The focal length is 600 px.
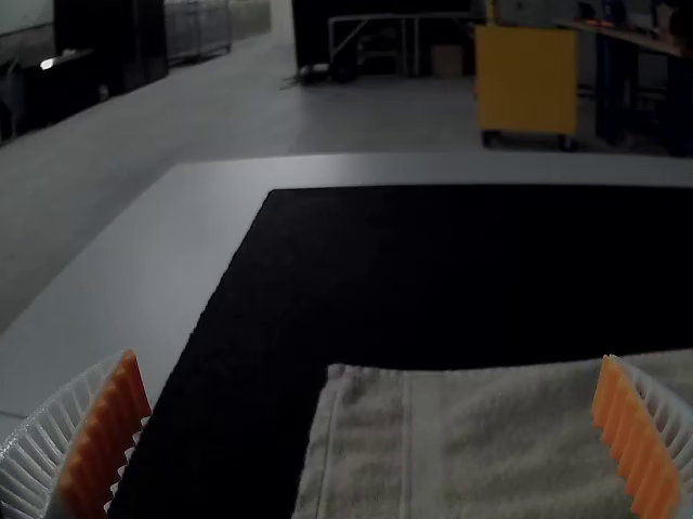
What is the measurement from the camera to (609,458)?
13.96 inches

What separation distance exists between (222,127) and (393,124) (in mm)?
1495

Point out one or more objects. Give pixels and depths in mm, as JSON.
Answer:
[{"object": "towel", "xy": [487, 443], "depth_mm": 383}]

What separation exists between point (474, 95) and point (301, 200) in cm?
510.7

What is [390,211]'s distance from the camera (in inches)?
31.26

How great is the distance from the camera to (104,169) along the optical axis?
13.305 ft

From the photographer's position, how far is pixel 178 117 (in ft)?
17.832

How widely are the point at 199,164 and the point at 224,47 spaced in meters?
7.571

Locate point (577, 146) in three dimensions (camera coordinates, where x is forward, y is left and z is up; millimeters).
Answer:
(4159, -1525, 927)

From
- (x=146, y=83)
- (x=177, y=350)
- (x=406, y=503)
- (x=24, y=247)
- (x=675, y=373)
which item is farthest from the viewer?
(x=146, y=83)

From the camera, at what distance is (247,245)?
2.356 ft

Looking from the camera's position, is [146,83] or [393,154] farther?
[146,83]

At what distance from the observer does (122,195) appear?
3497 millimetres

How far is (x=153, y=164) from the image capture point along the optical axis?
158.43 inches

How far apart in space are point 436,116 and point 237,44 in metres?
4.527

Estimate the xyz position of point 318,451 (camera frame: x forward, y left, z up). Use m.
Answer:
(0.386, 0.037, -0.122)

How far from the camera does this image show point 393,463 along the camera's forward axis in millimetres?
372

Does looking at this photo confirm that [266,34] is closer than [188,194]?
No
